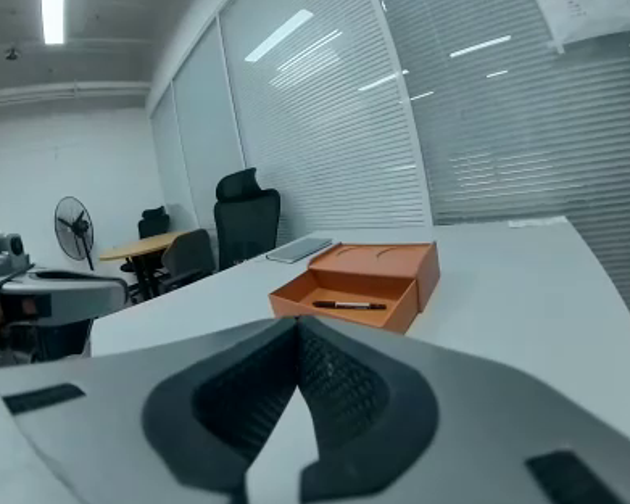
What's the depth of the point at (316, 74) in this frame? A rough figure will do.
I'd say 93 centimeters.
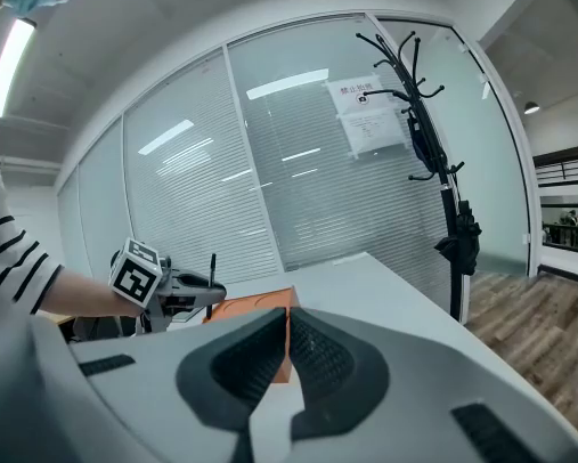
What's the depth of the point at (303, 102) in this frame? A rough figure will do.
I'd say 84 centimeters.
